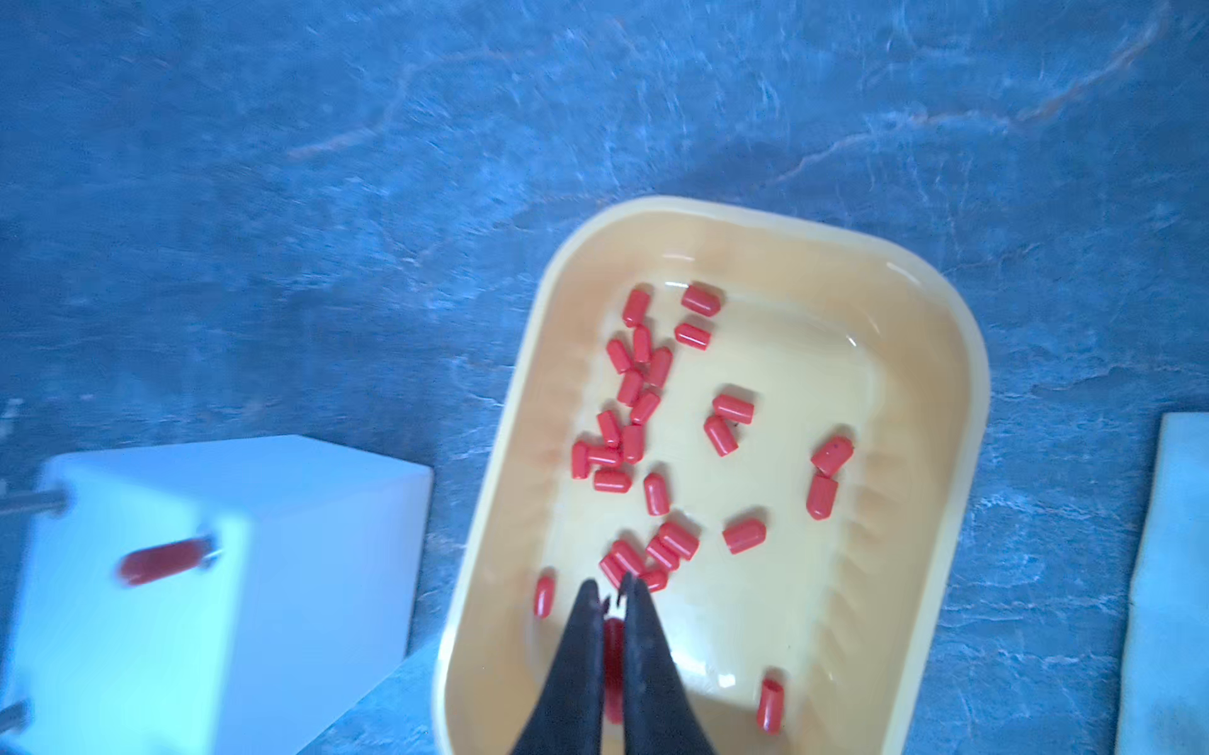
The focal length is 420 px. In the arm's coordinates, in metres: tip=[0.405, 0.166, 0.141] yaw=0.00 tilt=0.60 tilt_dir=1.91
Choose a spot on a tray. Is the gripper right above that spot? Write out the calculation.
Tray: at (968, 365)
Where the gripper would land: (664, 501)
Error right in the picture ≈ 0.106 m
Error up in the picture ≈ 0.057 m
Picture right, in the arm's axes = (cos(yaw), sin(yaw)) = (cos(0.00), sin(0.00)) = (1.000, 0.000)
Picture up, in the arm's axes = (-sin(yaw), cos(yaw)) = (0.000, 1.000)
Move = error right × picture right + error up × picture up = 0.106 × (1.000, 0.000) + 0.057 × (0.000, 1.000) = (0.106, 0.057) m
Goal = tip + move = (0.405, 0.166) + (0.106, 0.057) = (0.511, 0.223) m
Length of the move = √(0.106² + 0.057²) = 0.120 m
Lined up (within 0.02 m)? 0.120 ≥ 0.02, so no
